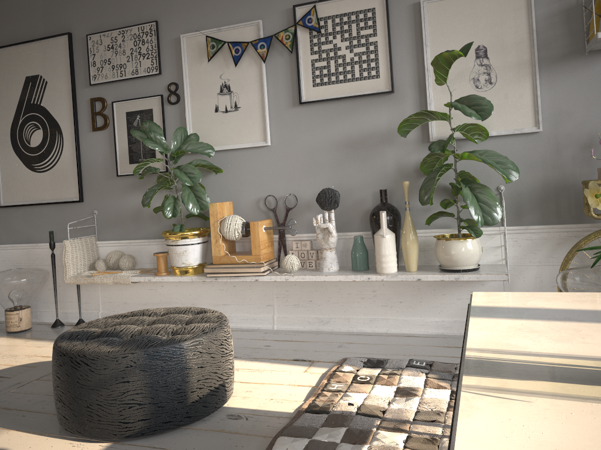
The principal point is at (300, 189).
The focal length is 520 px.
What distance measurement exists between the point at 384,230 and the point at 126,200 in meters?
1.91

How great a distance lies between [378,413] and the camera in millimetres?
1938

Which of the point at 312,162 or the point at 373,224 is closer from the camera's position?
the point at 373,224

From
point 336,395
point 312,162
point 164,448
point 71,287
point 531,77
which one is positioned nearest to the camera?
point 164,448

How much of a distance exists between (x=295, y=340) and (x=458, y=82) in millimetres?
1724

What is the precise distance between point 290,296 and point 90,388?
1554 millimetres

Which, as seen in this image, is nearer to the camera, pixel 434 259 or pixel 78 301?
pixel 434 259

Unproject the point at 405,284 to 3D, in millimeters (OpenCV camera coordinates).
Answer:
(612, 552, 3014)

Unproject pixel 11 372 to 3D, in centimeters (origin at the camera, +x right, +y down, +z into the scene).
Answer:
(-154, 98, 277)

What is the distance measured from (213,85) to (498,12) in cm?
175

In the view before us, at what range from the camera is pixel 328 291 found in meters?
3.17

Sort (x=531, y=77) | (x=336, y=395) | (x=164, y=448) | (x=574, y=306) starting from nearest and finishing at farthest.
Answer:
(x=574, y=306), (x=164, y=448), (x=336, y=395), (x=531, y=77)

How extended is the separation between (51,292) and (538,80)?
3604 millimetres

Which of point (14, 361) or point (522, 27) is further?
point (14, 361)

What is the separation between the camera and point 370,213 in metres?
2.93

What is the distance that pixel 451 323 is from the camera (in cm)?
292

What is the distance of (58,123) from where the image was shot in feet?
12.5

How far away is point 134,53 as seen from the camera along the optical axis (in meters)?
3.58

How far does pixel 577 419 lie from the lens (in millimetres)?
773

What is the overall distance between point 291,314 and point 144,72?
1.90 m

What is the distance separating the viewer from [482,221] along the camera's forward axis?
2.50 metres

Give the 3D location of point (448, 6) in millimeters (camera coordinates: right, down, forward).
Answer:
(818, -1015, 2877)

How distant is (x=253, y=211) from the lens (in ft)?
10.9
